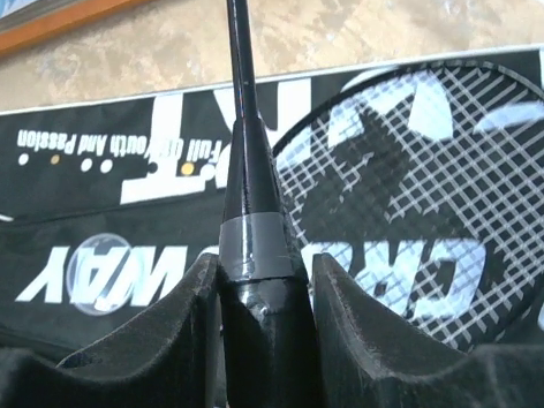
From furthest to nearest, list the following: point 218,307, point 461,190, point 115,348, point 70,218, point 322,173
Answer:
1. point 70,218
2. point 322,173
3. point 461,190
4. point 218,307
5. point 115,348

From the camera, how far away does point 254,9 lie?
45.6cm

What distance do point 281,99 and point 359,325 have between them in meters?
0.336

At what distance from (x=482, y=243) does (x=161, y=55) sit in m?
0.336

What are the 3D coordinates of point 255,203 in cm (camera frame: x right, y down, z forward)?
(-0.4, 0.0, 13.0)

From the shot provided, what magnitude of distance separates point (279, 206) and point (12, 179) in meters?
0.439

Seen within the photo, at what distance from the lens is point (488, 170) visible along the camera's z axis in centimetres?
31.8

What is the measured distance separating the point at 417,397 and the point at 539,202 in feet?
0.971

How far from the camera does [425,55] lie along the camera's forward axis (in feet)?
1.210

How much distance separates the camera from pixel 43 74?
0.534 m

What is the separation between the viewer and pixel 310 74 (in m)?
0.405

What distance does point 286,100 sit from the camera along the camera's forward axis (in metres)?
0.405

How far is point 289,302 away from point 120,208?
13.33 inches

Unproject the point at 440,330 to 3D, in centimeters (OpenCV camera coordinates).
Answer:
(10.5, 7.8, 30.8)

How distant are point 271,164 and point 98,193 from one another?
0.351m

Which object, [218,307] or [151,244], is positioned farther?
[151,244]

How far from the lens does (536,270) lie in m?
0.290

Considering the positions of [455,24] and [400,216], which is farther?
[455,24]

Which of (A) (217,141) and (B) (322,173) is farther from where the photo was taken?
(A) (217,141)

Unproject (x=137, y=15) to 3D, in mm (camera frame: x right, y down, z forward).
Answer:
(-136, -190, 506)

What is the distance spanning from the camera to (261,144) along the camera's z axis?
138mm

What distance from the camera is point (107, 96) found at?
19.45 inches

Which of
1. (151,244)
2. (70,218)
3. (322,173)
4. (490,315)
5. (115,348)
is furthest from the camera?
(70,218)
